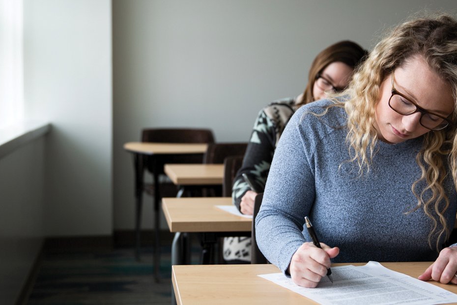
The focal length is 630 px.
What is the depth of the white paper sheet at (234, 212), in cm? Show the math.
Opposite edges: (216, 205), (252, 218)
True size ≈ 13.6 cm
Size in the image = √((252 − 216)² + (218 − 205)²) = 38 px
Distance from the camera = focal length × true size ÷ size in the image = 630 × 13.6 ÷ 38 = 225.5 cm
